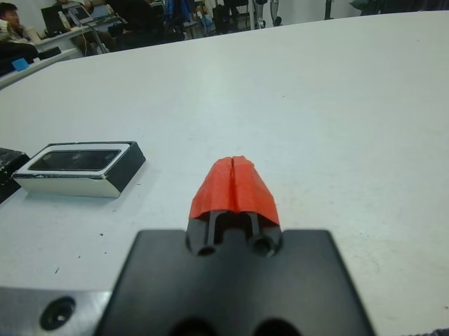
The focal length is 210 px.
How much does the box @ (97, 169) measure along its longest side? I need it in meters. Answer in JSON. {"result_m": 0.107}
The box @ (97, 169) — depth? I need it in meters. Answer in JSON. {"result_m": 0.160}
